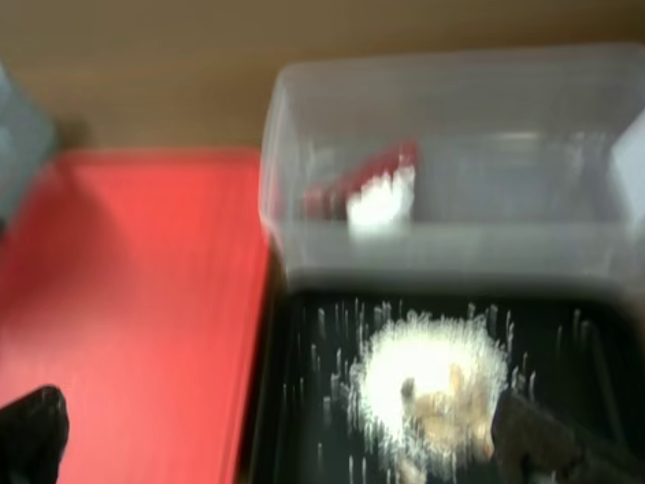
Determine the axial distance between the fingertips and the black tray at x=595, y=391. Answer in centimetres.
Approx. 18.5 cm
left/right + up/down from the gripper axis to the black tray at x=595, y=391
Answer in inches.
9.3 in right, then 6.5 in down
